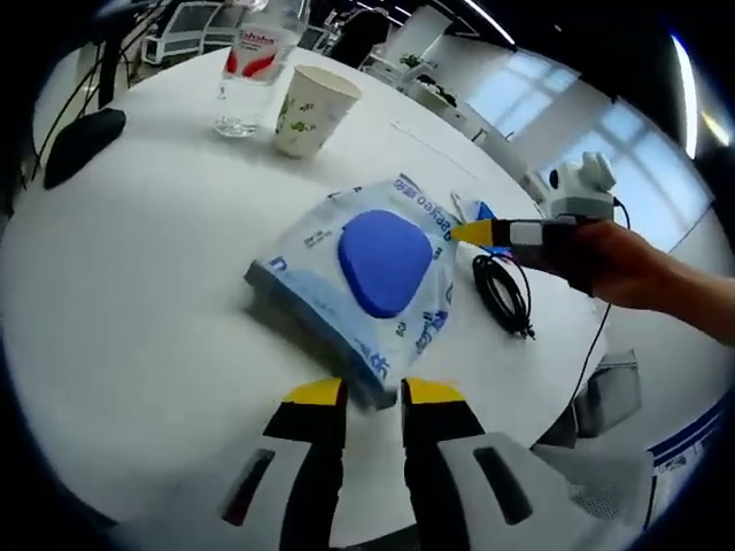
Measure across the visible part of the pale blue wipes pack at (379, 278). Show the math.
Real span ≈ 12.3 cm
Edge pixels: (310, 211), (435, 333)
Span in pixels = √((435 - 310)² + (333 - 211)²) = 175 px
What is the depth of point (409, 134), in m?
0.445
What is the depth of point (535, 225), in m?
0.181
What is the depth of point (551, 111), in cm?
202.4
